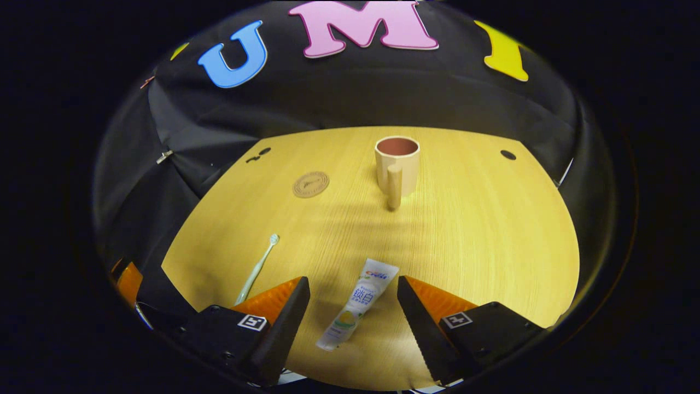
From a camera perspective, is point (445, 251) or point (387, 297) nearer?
point (387, 297)

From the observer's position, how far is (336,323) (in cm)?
15.5

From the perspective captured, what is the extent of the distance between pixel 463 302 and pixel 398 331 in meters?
0.133

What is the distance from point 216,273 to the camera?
25.7 centimetres

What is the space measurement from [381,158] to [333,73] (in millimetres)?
362

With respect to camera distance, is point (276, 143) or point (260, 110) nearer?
point (260, 110)

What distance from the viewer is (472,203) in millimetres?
275

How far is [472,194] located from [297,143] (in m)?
0.594

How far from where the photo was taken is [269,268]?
0.259 m

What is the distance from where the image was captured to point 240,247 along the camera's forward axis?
30.1cm

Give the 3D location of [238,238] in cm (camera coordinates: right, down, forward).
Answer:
(-24.5, 9.0, 32.1)

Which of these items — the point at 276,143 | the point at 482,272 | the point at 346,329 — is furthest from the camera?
the point at 276,143

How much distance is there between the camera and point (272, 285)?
9.25 inches

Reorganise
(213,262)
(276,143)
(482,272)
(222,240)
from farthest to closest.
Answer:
1. (276,143)
2. (222,240)
3. (213,262)
4. (482,272)

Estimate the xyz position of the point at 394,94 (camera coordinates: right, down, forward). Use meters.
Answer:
(0.128, -0.357, 0.416)

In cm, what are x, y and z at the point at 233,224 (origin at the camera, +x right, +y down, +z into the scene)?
(-28.6, 6.1, 35.7)

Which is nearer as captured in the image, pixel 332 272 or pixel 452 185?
pixel 332 272

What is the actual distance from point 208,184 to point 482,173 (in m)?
1.169

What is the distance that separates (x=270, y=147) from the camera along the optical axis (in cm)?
65.0

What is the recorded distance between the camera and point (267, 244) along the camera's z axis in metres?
0.298

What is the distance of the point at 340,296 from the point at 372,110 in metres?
0.565

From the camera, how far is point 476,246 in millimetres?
217

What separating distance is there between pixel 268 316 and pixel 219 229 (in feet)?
1.313
